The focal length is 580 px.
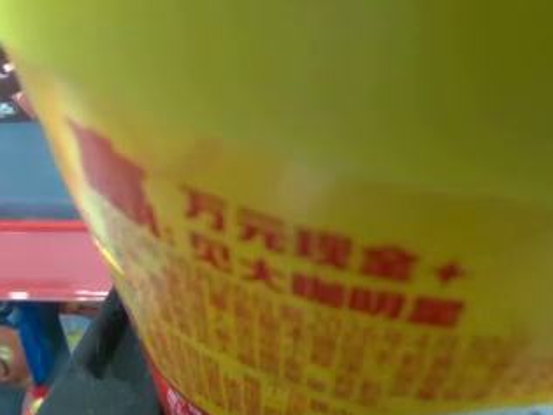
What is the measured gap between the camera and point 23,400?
0.608m

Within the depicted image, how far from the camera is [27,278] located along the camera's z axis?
28.3cm

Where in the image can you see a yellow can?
(420, 143)

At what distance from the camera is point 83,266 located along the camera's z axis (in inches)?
11.09

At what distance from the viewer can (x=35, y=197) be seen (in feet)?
0.923

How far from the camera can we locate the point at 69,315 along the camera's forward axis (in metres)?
0.598
